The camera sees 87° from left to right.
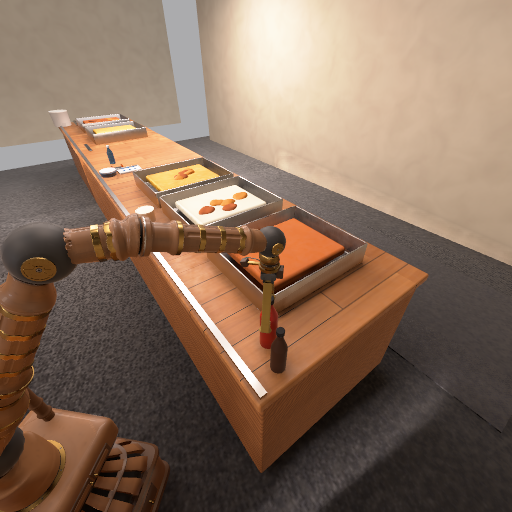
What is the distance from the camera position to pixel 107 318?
2369mm

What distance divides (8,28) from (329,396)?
30.792 feet

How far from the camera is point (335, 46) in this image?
3.61 m

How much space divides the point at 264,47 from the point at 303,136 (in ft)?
5.44

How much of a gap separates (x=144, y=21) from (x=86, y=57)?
1.85 meters

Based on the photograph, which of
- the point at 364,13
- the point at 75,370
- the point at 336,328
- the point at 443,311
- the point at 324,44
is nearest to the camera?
the point at 336,328

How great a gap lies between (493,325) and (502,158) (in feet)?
5.47

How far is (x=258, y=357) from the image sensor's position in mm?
1061

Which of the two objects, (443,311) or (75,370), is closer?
(75,370)

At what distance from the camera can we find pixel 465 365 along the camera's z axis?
6.492 feet

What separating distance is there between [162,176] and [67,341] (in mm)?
1570

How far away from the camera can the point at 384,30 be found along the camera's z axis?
10.141ft

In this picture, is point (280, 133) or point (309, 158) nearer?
point (309, 158)

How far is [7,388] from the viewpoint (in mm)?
639

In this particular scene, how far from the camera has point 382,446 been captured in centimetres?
158.9

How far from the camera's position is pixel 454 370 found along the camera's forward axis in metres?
1.95

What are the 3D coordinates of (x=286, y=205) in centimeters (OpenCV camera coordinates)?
(24.0, -39.8, 212.1)

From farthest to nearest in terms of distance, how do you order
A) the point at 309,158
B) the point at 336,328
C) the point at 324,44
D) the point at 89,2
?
the point at 89,2, the point at 309,158, the point at 324,44, the point at 336,328

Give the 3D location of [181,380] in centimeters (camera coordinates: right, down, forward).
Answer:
(-53.0, 88.6, 191.6)

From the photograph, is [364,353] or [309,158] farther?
[309,158]

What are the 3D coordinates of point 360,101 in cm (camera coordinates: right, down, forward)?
(140.2, -207.2, 361.0)

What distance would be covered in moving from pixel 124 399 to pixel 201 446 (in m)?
0.62

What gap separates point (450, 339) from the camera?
84.99 inches
